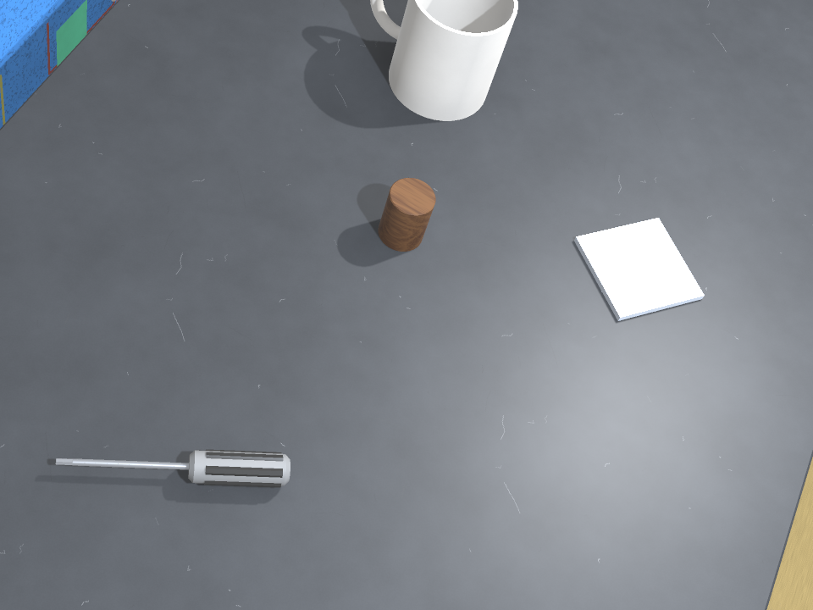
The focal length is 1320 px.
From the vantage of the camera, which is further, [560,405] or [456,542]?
[560,405]

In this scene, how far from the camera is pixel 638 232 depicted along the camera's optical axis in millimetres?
1010

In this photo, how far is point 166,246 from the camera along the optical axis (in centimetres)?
92.2

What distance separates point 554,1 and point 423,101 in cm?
19.4

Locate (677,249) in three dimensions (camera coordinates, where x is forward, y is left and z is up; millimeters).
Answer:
(1008, -206, 42)

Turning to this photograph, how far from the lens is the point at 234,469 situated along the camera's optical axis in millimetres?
817

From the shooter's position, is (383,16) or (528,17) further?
(528,17)

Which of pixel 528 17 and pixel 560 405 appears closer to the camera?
pixel 560 405

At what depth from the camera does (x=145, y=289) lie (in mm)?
900

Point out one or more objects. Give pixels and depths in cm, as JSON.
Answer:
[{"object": "tile", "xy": [638, 268], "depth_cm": 99.0}, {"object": "screwdriver", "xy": [215, 467], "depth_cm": 81.6}]

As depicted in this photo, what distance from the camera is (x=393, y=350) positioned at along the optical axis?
91.3 cm

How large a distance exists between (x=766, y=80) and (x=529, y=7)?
0.703 ft

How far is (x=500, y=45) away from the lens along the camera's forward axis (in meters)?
0.99

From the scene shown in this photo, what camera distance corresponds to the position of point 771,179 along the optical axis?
107.6cm

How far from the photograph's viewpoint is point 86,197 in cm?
93.1

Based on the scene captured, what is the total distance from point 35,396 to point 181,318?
0.11m

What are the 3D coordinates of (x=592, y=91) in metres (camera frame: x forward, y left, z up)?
(1.089, -0.153, 0.175)

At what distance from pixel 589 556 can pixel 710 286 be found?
0.832 ft
